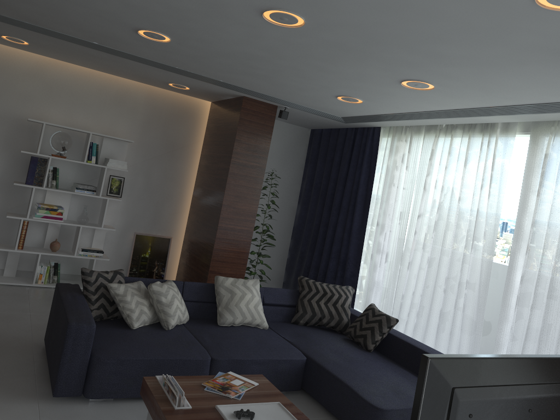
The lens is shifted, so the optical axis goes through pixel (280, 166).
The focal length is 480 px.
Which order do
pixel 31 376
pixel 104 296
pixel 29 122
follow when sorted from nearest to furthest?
pixel 31 376
pixel 104 296
pixel 29 122

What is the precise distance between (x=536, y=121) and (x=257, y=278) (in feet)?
13.9

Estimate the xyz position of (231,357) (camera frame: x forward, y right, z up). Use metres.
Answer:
(3.55, -0.36, -1.40)

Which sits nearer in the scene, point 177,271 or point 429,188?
point 429,188

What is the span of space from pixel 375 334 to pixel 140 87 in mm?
4042

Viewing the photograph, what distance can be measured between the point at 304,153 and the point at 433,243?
277cm

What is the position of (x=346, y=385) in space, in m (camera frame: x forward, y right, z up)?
(3.45, 0.48, -1.56)

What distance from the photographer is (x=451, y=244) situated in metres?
4.67

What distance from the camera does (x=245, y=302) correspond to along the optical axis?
431cm

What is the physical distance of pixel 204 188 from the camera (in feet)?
19.9

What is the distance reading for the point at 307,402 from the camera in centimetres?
373

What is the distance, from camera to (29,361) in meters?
3.52

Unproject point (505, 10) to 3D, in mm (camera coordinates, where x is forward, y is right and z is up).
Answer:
(2172, 1012, 705)

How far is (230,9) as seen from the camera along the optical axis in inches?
111

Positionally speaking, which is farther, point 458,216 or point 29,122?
point 29,122

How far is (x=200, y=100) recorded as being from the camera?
649cm

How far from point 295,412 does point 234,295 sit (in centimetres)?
164

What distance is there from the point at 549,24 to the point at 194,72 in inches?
130

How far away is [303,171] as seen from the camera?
719 centimetres

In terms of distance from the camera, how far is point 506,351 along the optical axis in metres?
3.99

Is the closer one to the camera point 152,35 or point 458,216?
point 152,35

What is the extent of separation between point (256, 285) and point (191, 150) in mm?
2541

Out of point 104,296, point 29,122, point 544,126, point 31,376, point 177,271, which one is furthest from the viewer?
point 177,271
